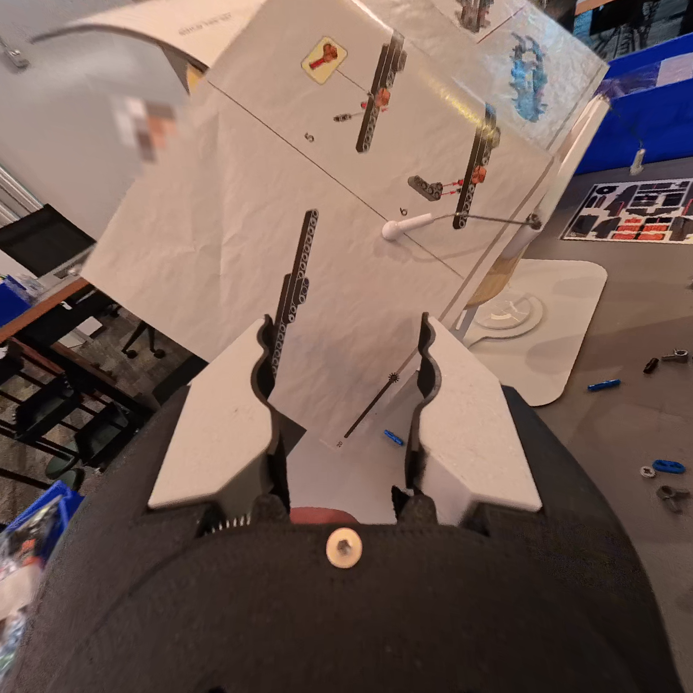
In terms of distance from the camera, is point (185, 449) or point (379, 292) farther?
point (379, 292)

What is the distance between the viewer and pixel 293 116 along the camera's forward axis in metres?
0.163

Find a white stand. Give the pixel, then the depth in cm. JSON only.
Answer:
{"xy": [555, 337], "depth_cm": 31.4}

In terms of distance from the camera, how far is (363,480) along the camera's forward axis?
0.294m

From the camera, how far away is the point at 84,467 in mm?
1682

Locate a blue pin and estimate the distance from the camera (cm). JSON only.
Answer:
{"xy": [604, 385], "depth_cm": 26.2}

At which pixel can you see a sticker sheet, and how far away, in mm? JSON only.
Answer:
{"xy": [633, 212], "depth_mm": 395}

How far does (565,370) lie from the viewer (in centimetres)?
28.7

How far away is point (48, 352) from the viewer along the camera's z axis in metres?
1.301

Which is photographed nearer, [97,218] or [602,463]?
[602,463]

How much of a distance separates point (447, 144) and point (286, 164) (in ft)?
0.309

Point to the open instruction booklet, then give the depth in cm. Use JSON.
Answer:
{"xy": [262, 187], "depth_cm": 16.3}

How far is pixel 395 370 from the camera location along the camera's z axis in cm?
17.1

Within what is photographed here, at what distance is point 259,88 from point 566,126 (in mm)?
243

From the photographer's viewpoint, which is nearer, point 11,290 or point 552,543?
point 552,543

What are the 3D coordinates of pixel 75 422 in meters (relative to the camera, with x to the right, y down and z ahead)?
(-1.866, 0.525, 2.000)

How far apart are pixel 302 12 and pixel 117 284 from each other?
18.9cm

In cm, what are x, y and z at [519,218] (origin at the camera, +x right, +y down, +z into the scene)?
(10.2, -7.6, 17.2)

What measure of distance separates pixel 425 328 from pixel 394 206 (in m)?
0.086

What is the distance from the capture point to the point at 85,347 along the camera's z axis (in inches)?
116.27

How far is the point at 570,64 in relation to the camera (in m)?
0.280
